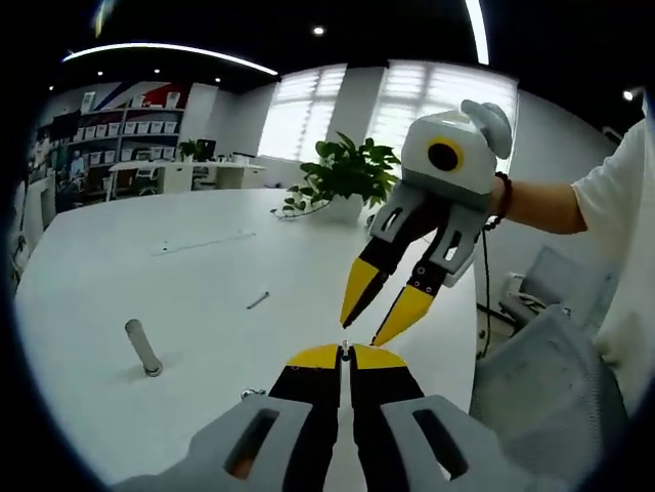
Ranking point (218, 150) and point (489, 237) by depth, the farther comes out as point (218, 150).
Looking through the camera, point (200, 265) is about 0.3 m away.
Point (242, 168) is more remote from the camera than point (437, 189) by 2.7 m.
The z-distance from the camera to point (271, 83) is 3.4 m.
